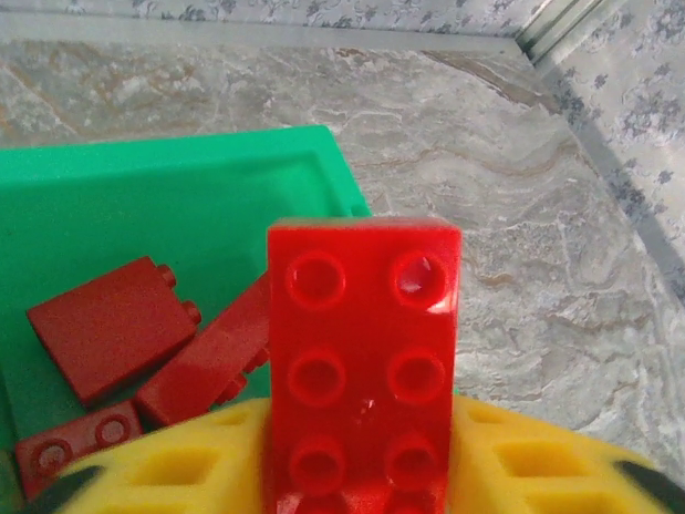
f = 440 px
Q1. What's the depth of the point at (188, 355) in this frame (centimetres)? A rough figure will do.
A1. 13 centimetres.

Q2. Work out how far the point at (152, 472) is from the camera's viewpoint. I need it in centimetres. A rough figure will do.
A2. 7 centimetres.

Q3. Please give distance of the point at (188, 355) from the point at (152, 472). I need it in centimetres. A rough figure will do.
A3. 7 centimetres.

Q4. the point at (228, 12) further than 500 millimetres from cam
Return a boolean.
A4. False

